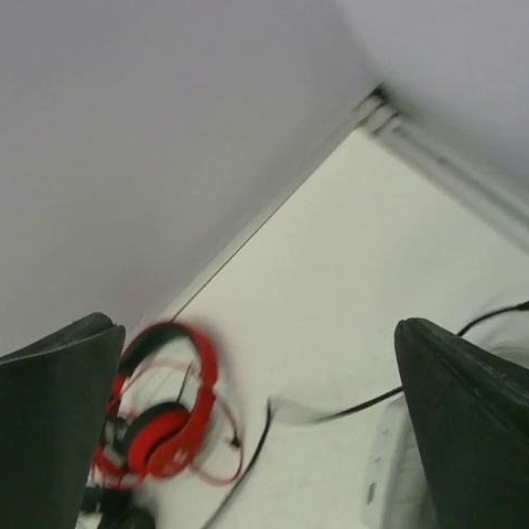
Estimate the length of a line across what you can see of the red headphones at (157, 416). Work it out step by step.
True size ≈ 18.9 cm
Endpoints: (140, 482), (182, 324)
Size in pixels = √((182 - 140)² + (482 - 324)²) = 163 px
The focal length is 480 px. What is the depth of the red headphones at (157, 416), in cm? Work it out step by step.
Distance = focal length × true size / size in pixels = 480 × 18.9 / 163 = 55.7 cm
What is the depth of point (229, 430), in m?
0.560
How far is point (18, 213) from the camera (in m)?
0.502
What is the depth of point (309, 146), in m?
0.640
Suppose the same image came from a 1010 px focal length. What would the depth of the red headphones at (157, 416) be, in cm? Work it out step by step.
Distance = focal length × true size / size in pixels = 1010 × 18.9 / 163 = 117.1 cm
